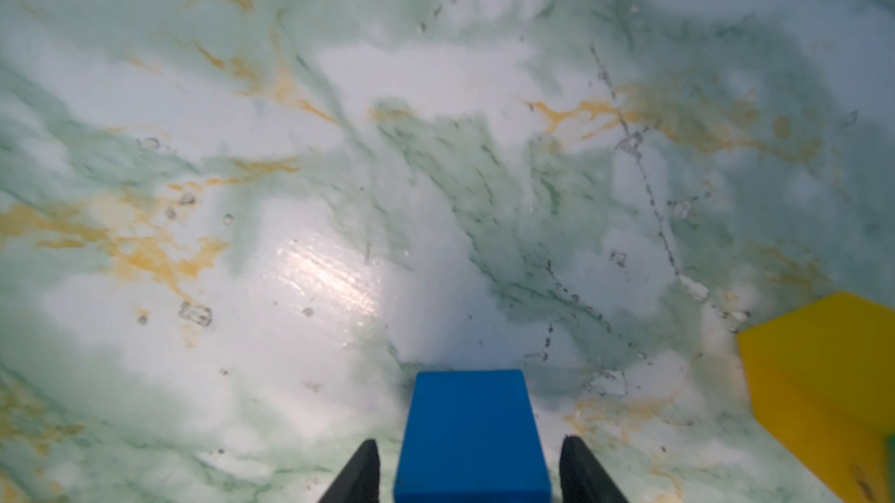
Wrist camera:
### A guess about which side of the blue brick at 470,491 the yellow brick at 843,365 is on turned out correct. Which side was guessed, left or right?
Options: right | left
right

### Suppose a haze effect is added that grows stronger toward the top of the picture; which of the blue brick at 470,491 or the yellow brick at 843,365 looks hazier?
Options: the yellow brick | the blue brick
the yellow brick

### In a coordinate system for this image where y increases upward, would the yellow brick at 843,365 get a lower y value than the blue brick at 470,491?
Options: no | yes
no

